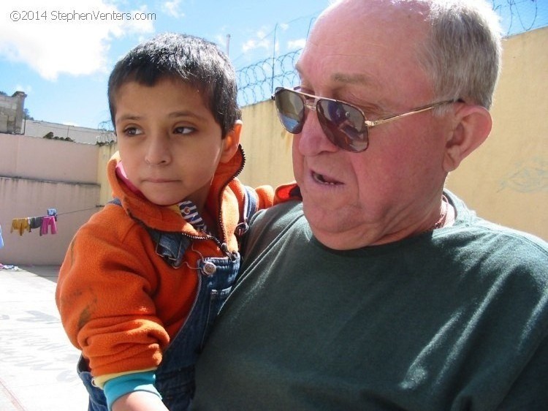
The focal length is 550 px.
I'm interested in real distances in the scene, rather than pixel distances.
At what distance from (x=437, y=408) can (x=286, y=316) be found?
0.46m

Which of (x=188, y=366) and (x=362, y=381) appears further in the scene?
(x=188, y=366)

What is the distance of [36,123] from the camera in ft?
86.8

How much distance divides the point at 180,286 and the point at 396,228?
65 centimetres

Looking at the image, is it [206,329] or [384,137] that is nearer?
[384,137]

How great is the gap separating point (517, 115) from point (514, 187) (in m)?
0.67

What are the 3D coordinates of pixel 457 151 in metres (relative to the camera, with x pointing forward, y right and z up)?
(1.45, 0.49, 0.14)

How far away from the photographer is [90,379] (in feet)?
5.29

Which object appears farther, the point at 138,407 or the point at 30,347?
the point at 30,347

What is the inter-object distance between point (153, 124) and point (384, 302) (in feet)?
2.79

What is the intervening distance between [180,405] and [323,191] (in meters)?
0.81

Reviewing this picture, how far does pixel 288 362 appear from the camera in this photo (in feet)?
4.47

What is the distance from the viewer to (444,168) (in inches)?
57.1

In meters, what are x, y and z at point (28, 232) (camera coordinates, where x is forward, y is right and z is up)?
(17.97, -8.07, -0.88)

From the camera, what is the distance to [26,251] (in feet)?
60.4

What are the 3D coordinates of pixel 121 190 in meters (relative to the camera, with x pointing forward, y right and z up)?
(1.64, -0.46, 0.05)

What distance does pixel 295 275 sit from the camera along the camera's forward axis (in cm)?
154

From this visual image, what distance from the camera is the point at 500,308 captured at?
121cm

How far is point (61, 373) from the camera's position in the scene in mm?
5504

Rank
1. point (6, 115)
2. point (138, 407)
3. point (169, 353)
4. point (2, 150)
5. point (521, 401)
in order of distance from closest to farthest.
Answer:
1. point (521, 401)
2. point (138, 407)
3. point (169, 353)
4. point (2, 150)
5. point (6, 115)

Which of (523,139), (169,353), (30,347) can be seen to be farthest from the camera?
(30,347)

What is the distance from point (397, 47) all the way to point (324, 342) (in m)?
0.73

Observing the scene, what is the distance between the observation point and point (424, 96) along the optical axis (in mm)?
1342
